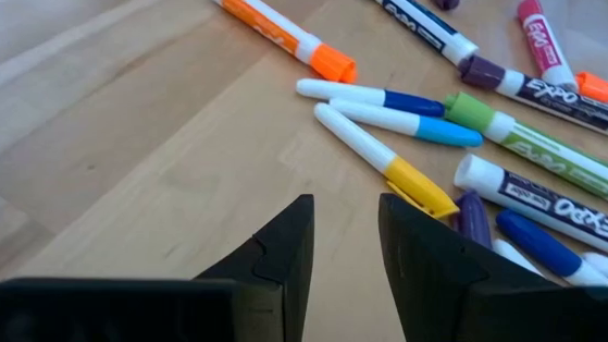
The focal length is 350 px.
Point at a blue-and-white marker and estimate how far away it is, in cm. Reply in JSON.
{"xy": [418, 19], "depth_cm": 27.3}
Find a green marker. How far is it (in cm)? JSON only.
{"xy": [595, 174], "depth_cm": 20.3}
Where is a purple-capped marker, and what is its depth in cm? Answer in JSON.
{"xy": [471, 226], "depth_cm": 16.9}
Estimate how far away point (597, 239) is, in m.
0.18
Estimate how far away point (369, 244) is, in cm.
16.4
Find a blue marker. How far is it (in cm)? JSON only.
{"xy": [526, 234], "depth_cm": 17.2}
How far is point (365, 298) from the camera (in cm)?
14.9
